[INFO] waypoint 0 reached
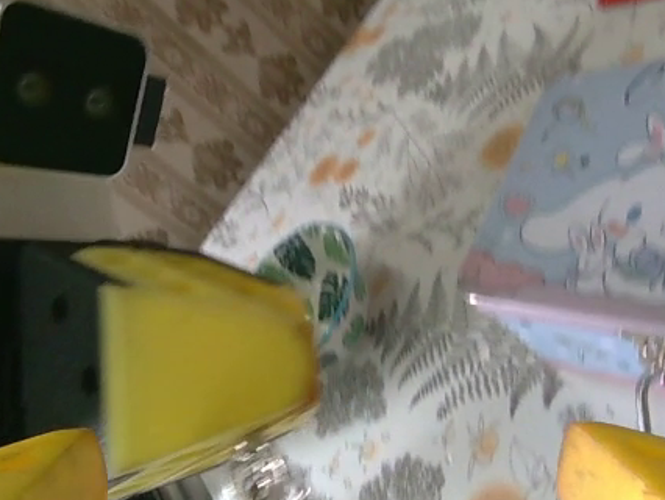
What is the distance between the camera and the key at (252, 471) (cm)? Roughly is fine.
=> The depth is 43 cm.
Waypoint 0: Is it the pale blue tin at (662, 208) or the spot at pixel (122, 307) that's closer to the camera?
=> The spot at pixel (122, 307), by the look of it.
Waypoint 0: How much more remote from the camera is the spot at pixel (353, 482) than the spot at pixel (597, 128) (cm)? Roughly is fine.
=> It's 9 cm farther away.
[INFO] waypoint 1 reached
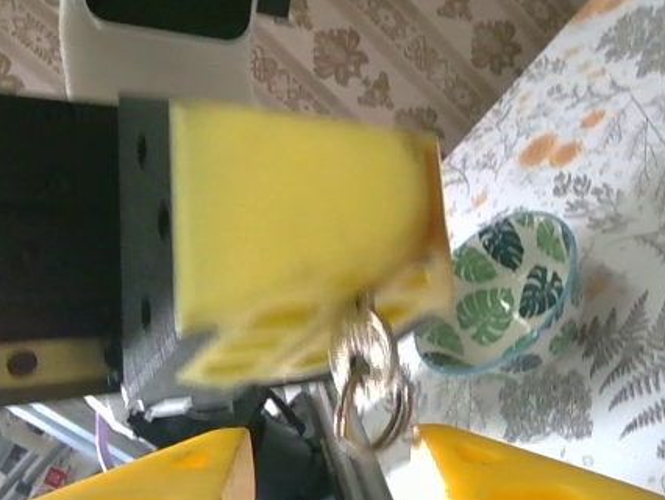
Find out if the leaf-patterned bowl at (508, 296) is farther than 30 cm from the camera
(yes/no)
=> Yes.
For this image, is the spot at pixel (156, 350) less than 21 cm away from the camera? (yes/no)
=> Yes.
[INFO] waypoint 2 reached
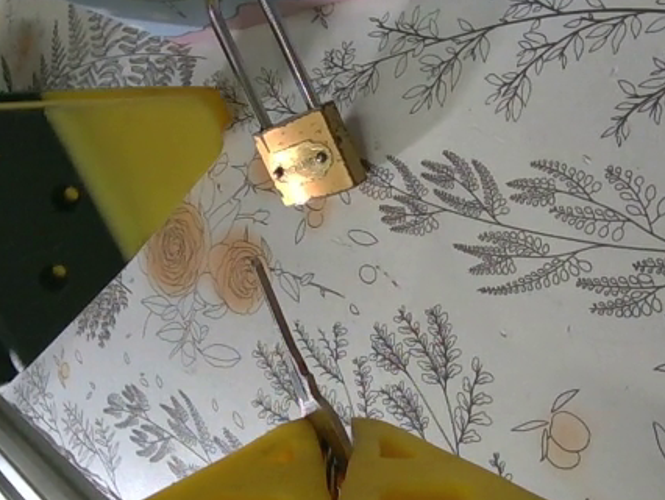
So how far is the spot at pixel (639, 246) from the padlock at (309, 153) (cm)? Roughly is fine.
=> That's roughly 9 cm.
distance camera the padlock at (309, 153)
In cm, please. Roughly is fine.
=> 18 cm, roughly.
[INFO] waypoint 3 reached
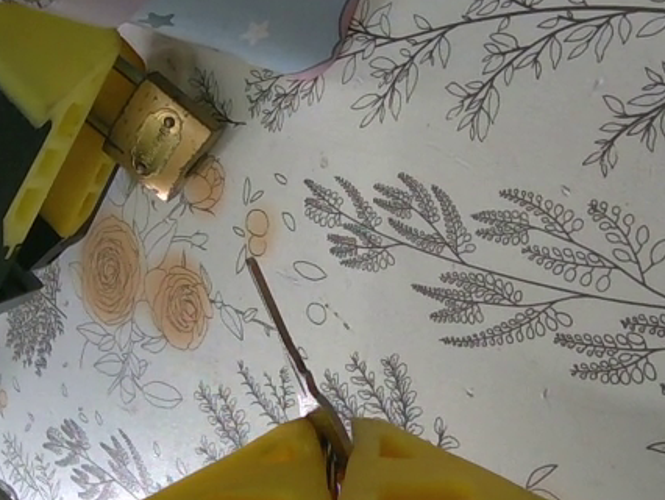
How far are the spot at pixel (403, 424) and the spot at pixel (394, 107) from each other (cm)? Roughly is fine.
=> Close to 7 cm.
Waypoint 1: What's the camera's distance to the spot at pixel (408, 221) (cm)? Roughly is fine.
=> 8 cm or so.
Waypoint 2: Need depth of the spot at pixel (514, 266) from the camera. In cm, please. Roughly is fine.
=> It's about 16 cm away.
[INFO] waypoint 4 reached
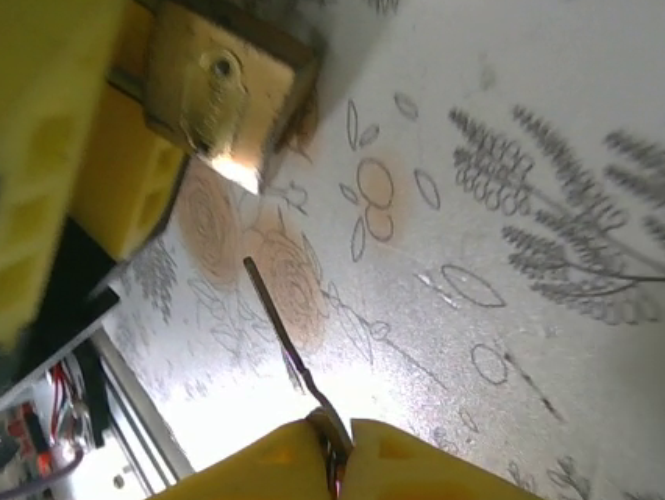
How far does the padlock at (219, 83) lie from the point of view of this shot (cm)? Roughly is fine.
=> It's 10 cm away.
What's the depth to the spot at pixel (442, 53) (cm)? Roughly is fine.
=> I'd estimate 8 cm.
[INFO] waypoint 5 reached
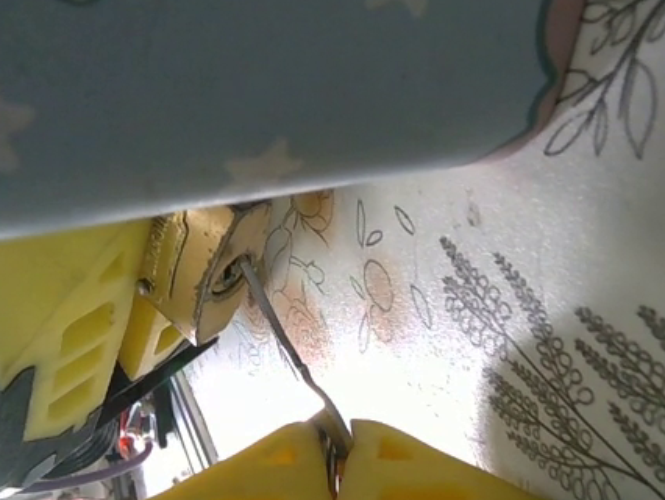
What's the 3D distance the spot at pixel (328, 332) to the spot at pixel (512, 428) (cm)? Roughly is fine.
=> 5 cm
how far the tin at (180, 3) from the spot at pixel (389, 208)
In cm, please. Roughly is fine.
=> 6 cm
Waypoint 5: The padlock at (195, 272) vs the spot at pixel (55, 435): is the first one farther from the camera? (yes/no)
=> No.
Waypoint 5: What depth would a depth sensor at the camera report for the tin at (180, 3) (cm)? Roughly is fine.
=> About 4 cm.
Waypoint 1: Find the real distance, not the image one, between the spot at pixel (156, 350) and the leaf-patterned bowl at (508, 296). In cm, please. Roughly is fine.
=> They're about 37 cm apart.
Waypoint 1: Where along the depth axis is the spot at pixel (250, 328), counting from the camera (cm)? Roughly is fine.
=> Around 9 cm.
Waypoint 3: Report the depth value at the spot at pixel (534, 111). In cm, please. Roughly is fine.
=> Roughly 12 cm from the viewpoint.
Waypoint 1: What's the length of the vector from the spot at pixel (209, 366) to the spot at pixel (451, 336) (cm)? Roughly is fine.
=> roughly 34 cm
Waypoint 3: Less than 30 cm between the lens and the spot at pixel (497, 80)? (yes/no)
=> Yes.
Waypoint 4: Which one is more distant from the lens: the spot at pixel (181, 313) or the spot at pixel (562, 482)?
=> The spot at pixel (181, 313) sits farther back.
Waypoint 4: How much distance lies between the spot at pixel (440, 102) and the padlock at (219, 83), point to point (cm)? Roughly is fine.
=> My estimate is 4 cm.
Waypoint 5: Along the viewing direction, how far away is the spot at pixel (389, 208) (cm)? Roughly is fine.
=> I'd estimate 9 cm.
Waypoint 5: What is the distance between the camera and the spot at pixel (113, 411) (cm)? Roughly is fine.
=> 14 cm or so.
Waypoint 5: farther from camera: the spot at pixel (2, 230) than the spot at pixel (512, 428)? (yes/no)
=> No.
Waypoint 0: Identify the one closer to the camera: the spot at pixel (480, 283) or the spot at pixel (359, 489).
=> The closer one is the spot at pixel (480, 283).
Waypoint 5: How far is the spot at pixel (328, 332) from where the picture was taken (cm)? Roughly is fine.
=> Roughly 12 cm from the viewpoint.
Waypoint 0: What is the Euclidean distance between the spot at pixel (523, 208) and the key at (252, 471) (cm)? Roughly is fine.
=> Around 27 cm, point to point.
